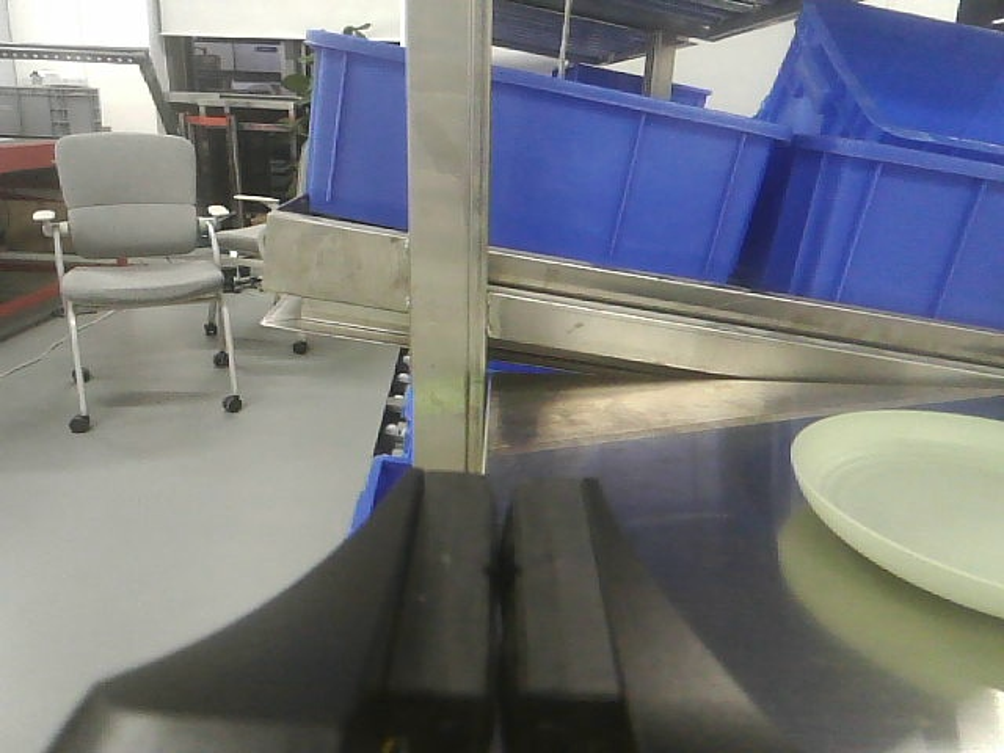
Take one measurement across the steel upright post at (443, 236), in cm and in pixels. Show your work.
Actual span ≈ 6.2 cm
Edge pixels: (408, 236), (487, 236)
Apparent span = 487 − 408 = 79 px
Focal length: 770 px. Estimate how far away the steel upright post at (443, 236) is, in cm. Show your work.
Depth = focal length × actual span / apparent span = 770 × 6.2 / 79 = 60.4 cm
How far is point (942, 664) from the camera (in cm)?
31.7
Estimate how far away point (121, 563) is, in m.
1.641
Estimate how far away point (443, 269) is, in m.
0.620
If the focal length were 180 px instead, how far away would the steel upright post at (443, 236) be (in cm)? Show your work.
Depth = focal length × actual span / apparent span = 180 × 6.2 / 79 = 14.1 cm
